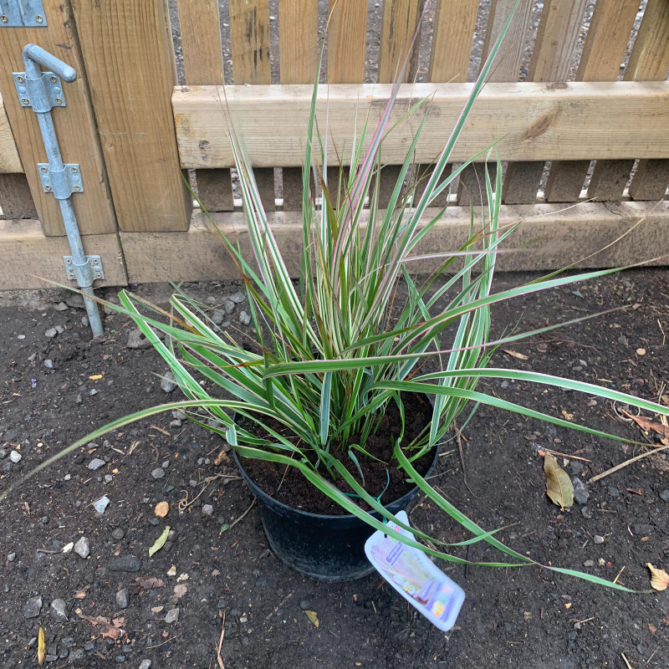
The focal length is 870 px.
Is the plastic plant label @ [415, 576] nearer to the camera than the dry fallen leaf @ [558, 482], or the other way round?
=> The plastic plant label.
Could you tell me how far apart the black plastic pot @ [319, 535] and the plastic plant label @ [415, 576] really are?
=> About 4.6 inches.
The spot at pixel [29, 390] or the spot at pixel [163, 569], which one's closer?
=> The spot at pixel [163, 569].
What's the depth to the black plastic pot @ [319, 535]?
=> About 38.0 inches.
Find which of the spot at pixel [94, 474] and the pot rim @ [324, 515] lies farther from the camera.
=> The spot at pixel [94, 474].
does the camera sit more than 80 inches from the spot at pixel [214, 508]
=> No.
